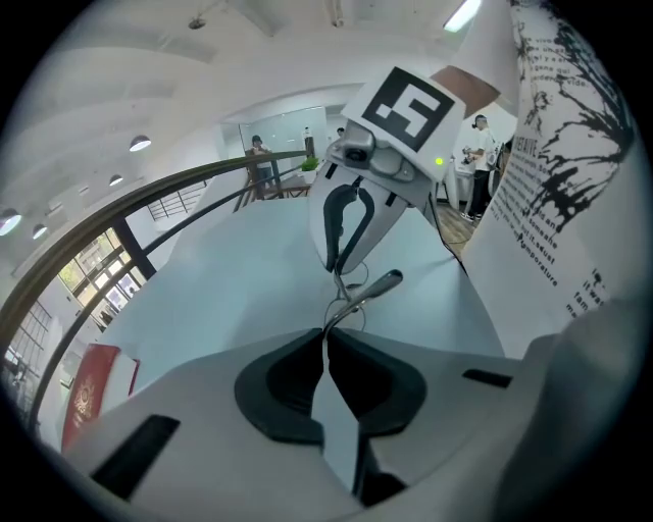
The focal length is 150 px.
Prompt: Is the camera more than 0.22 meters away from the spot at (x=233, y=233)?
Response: Yep.

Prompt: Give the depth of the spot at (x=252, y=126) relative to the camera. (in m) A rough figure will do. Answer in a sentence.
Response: The camera sees the spot at (x=252, y=126) at a depth of 4.06 meters.

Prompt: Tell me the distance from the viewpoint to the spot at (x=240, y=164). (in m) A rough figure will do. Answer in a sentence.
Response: From where the picture was taken, the spot at (x=240, y=164) is about 0.97 meters away.

